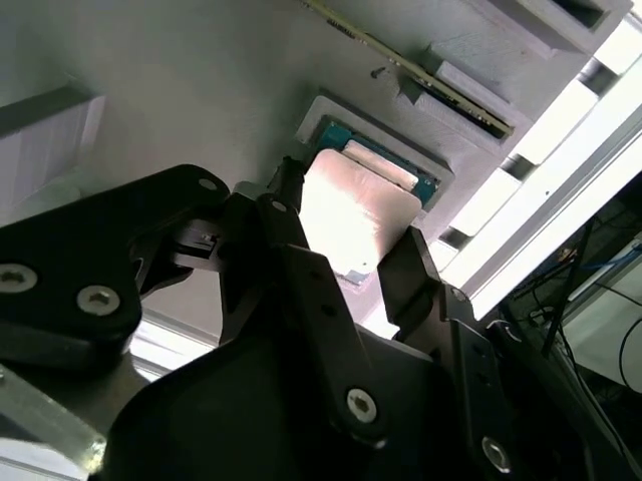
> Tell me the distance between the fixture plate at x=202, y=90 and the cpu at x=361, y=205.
2.8in.
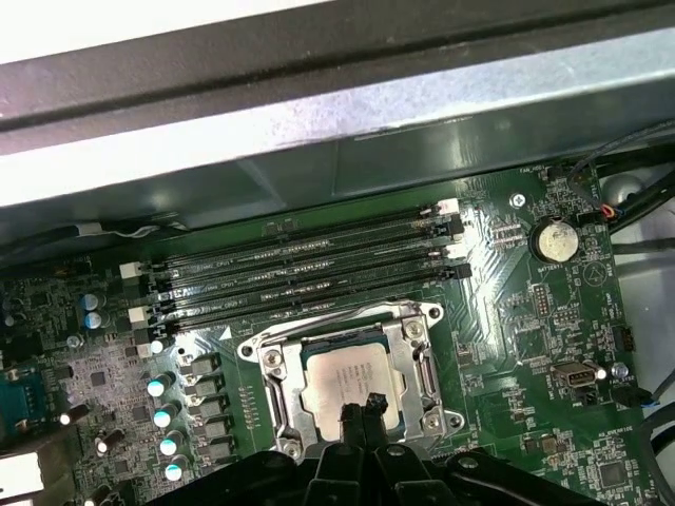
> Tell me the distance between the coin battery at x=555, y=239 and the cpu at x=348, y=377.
4.8in.
